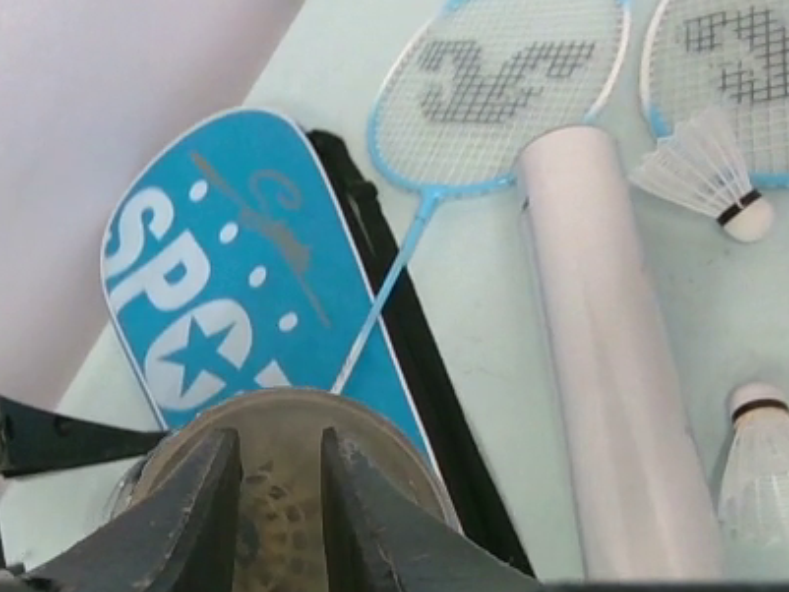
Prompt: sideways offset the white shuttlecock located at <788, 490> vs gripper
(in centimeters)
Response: right: 24.3 centimeters

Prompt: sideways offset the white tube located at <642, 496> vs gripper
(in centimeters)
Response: right: 17.6 centimeters

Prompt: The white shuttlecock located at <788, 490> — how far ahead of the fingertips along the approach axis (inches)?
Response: about 3.9 inches

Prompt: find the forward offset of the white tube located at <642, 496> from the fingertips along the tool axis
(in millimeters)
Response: about 102 millimeters

